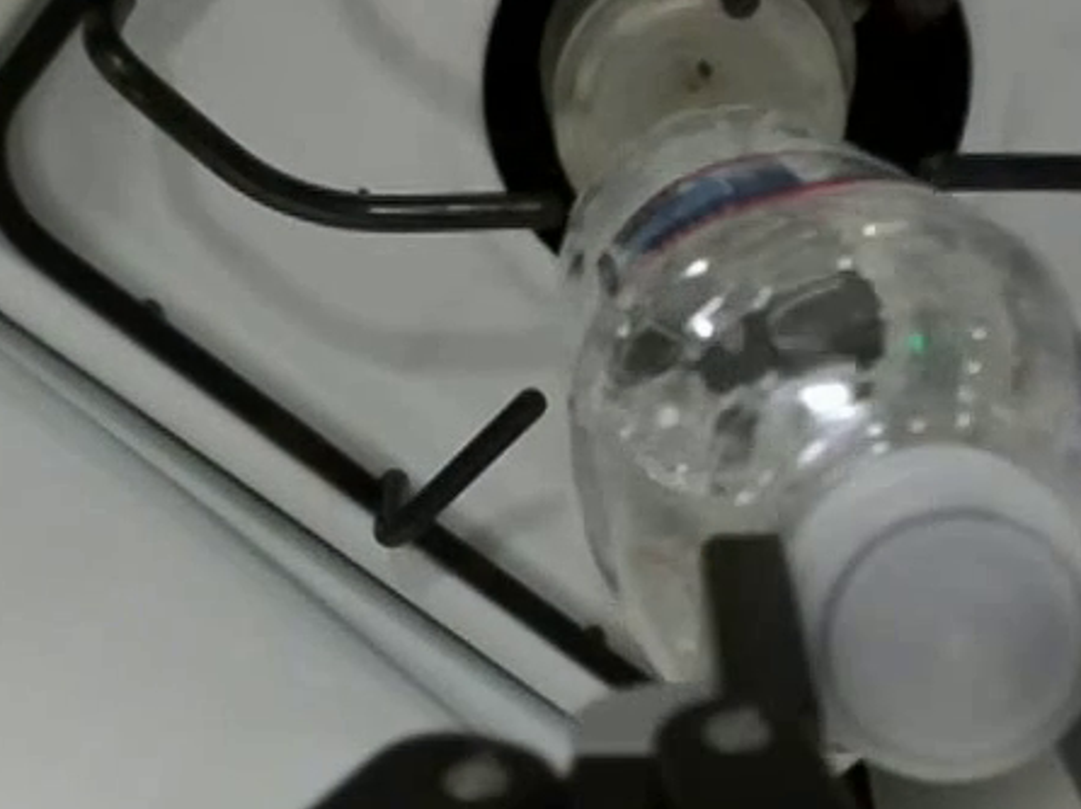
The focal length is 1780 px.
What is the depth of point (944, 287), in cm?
18.2
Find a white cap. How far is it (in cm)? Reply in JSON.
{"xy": [956, 616], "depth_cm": 15.5}
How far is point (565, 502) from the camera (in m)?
0.414
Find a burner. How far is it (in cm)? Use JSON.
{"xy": [621, 47], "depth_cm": 35.1}
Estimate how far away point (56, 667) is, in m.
0.344
